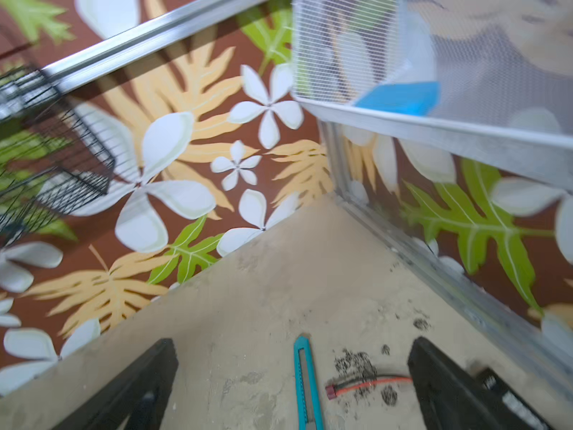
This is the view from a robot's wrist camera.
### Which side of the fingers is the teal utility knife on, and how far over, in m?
Right: 0.018 meters

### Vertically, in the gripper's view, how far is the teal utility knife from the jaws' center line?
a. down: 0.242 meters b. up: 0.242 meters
a. down: 0.242 meters

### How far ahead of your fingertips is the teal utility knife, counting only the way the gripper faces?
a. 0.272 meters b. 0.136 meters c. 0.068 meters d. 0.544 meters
b. 0.136 meters

